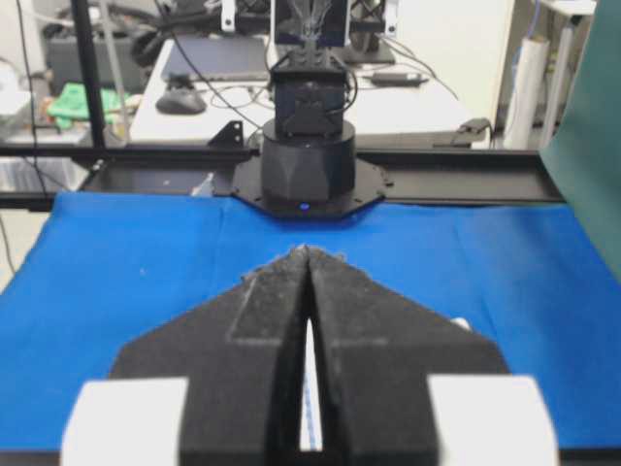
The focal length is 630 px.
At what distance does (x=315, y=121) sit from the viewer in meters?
0.745

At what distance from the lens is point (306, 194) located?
0.781 meters

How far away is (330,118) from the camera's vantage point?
29.36 inches
